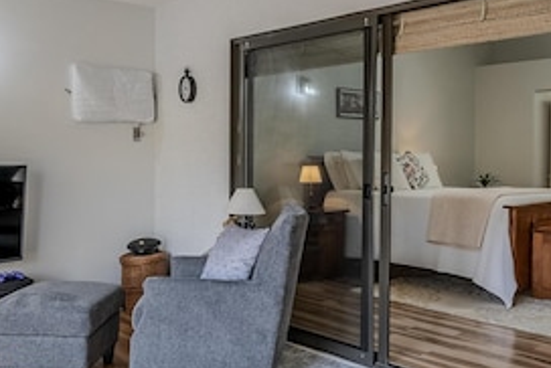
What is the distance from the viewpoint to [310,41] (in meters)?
3.87

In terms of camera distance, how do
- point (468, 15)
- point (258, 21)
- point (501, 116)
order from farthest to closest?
point (501, 116) > point (258, 21) > point (468, 15)

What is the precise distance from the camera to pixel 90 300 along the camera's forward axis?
331 cm

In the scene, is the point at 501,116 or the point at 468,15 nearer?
the point at 468,15

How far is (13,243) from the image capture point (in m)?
4.22

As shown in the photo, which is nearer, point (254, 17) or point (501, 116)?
point (254, 17)

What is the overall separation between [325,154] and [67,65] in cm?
216

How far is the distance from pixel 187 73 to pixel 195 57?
0.15 meters

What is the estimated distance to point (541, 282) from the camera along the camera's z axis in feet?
15.8

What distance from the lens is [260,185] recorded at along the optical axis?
14.2 feet

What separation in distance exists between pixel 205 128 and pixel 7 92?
1399mm

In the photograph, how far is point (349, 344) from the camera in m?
3.71

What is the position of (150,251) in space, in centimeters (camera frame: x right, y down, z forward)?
(-97, 53, 498)

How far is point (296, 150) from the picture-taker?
404cm

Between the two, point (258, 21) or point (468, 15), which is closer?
point (468, 15)

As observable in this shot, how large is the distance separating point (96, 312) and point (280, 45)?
2.02m

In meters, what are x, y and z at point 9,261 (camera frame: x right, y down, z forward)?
(-1.82, 0.53, 4.39)

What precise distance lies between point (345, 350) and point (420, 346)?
0.49 m

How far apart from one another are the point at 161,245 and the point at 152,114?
3.55 ft

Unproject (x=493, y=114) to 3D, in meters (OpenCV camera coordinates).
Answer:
(2.71, -0.87, 7.51)

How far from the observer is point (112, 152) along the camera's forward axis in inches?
196

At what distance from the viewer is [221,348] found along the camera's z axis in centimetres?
312

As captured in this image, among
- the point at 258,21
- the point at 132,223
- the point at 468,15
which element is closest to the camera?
the point at 468,15
